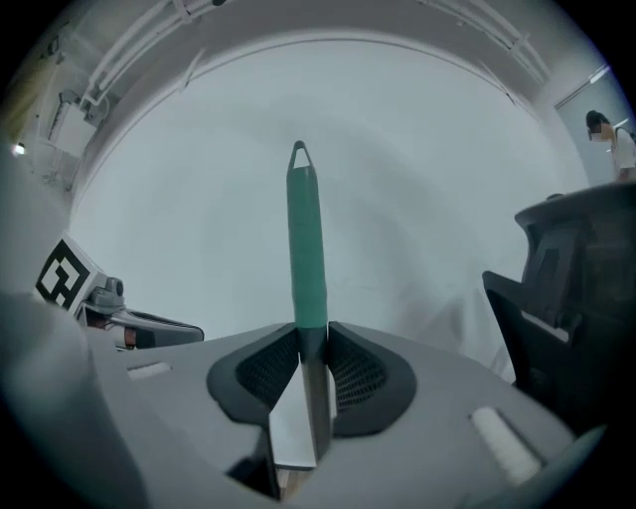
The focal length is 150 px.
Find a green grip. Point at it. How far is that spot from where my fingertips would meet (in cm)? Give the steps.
Where the fingertips would meet: pixel (306, 322), depth ≈ 10.7 cm
Green grip: pixel (307, 248), depth ≈ 9.7 cm
Forward = object depth − fingertip depth = 9.7 − 10.7 = -1.0 cm
Right of the fingertips ≈ 0.1 cm
Down from the fingertips ≈ -5.6 cm
Distance = √(forward² + right² + down²) = √((-1.0)² + 0.1² + (-5.6)²) = 5.7 cm
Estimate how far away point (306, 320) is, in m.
0.094
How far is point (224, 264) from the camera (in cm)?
38.3
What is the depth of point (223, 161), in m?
0.389
